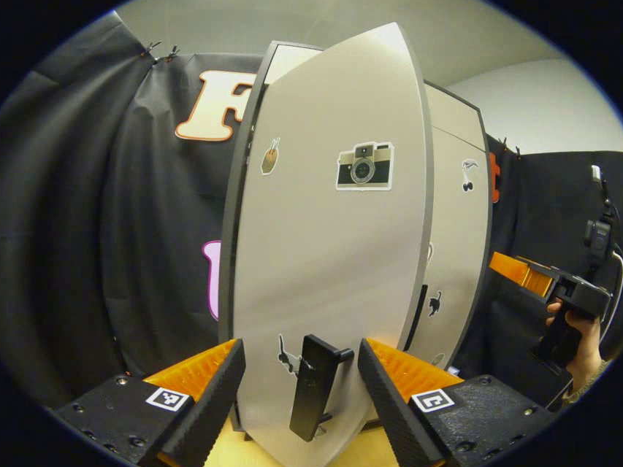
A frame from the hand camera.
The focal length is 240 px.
Report the depth difference of the point at (x=204, y=187) with respect to the point at (x=447, y=246). Measure in centimetres. Tell me briefly.
22.0 cm behind.

Report the depth difference of the point at (x=223, y=113) with respect to the point at (x=117, y=155). Measure in centimetres. Tell me briefly.
14.4 cm behind.

camera to the point at (x=182, y=95) distance pls
Measure in centimetres. Tell me briefly.
Around 52.8 cm.

